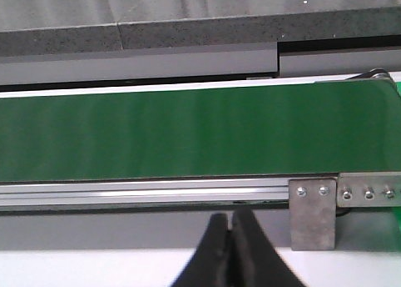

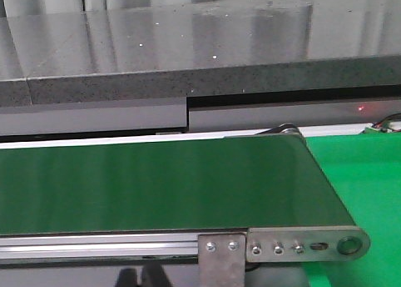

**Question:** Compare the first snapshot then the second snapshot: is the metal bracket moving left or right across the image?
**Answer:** Left

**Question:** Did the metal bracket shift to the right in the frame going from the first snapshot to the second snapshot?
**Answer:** No

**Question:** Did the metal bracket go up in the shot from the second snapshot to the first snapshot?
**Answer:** Yes

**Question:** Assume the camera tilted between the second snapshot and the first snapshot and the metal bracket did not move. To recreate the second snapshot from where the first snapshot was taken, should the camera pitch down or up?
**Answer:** Up

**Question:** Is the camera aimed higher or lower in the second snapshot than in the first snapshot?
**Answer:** Higher

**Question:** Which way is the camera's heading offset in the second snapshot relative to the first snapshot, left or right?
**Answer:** Right

